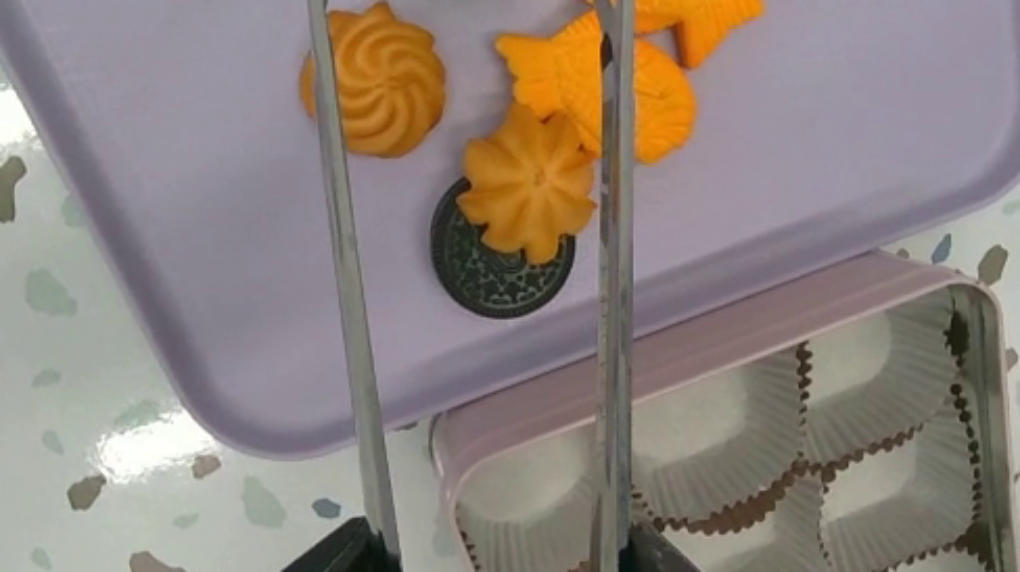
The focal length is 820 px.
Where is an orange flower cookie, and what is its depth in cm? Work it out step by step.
Pixel: (529, 174)
Opposite edges: (489, 138), (572, 235)
Size in pixels = sqrt((572 - 489)^2 + (235 - 138)^2) = 128 px
True size ≈ 3.7 cm
Distance from the camera = focal length * true size / size in pixels = 820 * 3.7 / 128 = 23.7 cm
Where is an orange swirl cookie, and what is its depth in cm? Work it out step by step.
Pixel: (387, 63)
Opposite edges: (381, 2), (400, 155)
Size in pixels = sqrt((400 - 381)^2 + (155 - 2)^2) = 154 px
True size ≈ 4.2 cm
Distance from the camera = focal length * true size / size in pixels = 820 * 4.2 / 154 = 22.4 cm
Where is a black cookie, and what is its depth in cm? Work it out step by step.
Pixel: (498, 287)
Opposite edges: (434, 226), (554, 293)
Size in pixels = sqrt((554 - 434)^2 + (293 - 226)^2) = 137 px
True size ≈ 4.3 cm
Distance from the camera = focal length * true size / size in pixels = 820 * 4.3 / 137 = 25.7 cm
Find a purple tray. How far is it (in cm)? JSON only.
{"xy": [878, 109], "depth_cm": 27.5}
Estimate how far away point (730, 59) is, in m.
0.26
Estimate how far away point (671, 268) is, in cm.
27.8
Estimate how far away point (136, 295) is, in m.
0.24
